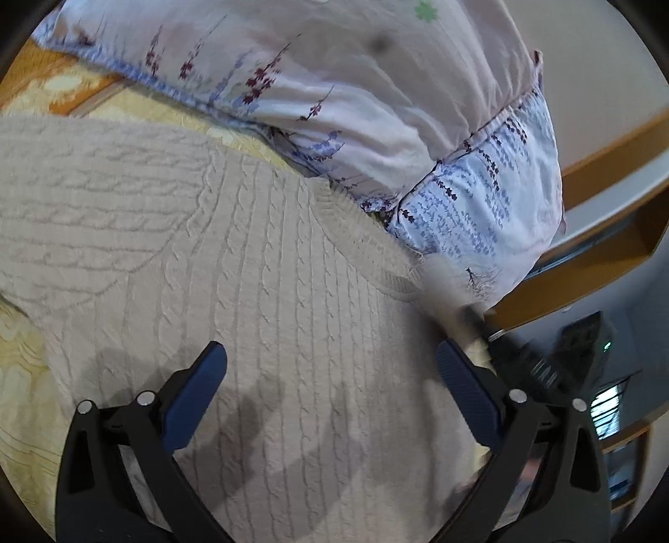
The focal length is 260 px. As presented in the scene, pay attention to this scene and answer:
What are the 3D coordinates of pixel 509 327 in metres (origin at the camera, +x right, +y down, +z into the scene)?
(1.206, 0.368, 1.430)

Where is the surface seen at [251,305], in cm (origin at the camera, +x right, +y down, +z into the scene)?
(-4.9, 1.9, 14.7)

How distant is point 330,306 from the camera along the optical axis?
0.200 m

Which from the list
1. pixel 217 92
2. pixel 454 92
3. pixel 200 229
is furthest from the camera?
pixel 454 92

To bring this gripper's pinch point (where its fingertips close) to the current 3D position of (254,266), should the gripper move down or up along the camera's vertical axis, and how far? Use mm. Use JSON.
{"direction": "up", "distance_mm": 39}

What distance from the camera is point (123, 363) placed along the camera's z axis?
0.080 m

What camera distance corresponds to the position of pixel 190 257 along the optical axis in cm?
12.7

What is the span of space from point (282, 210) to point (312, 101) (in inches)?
3.99

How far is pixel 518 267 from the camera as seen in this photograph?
0.406 meters

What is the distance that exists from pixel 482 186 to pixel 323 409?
0.343 meters

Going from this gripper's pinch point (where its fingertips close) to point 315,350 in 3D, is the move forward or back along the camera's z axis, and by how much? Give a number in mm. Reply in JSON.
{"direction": "forward", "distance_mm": 41}

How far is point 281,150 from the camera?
231mm

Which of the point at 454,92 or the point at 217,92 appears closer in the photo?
the point at 217,92

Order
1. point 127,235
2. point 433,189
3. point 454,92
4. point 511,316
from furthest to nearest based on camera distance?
point 511,316 > point 433,189 > point 454,92 > point 127,235

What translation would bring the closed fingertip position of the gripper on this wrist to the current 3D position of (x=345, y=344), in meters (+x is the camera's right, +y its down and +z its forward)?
(0.010, 0.021, 0.065)

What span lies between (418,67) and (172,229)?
0.238 meters

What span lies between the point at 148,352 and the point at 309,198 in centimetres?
18.4

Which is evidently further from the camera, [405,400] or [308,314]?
[405,400]

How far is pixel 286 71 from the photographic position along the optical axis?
0.159 metres

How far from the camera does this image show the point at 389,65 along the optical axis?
0.545 ft

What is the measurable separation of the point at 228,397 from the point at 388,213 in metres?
0.294

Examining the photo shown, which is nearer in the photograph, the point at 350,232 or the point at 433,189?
the point at 350,232

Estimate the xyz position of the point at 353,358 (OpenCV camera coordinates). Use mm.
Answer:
(16, 68, 196)

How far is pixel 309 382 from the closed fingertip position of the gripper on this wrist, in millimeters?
46

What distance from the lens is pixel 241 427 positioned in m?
0.110

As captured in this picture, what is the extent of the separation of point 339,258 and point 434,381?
196 millimetres

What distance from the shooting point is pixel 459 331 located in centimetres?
21.2
